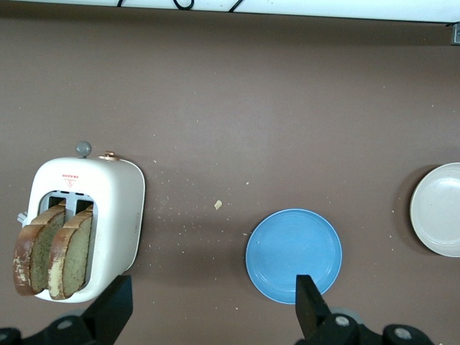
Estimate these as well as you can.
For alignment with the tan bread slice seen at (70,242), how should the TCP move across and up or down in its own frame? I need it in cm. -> 19.8 centimetres to the left, then 4.1 centimetres down
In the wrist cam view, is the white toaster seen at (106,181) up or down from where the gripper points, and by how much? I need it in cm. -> 3.1 centimetres up
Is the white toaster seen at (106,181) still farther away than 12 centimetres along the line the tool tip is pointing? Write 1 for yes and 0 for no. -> 1
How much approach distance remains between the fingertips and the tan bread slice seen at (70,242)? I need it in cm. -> 18.8 centimetres
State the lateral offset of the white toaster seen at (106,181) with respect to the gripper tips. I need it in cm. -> 18.0 centimetres to the left
